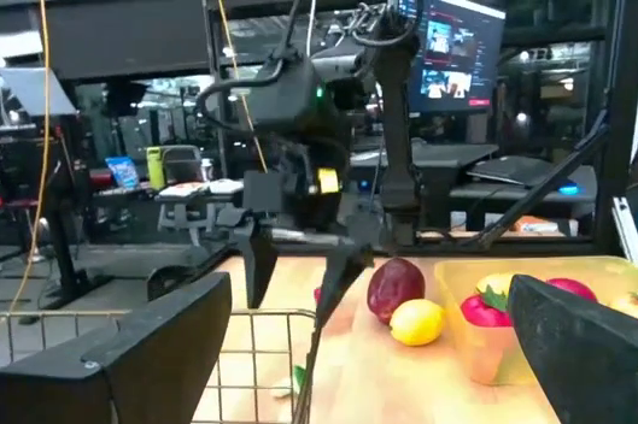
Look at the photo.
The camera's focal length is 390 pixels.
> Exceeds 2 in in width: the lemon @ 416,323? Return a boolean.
true
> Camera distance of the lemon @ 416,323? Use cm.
44.7 cm
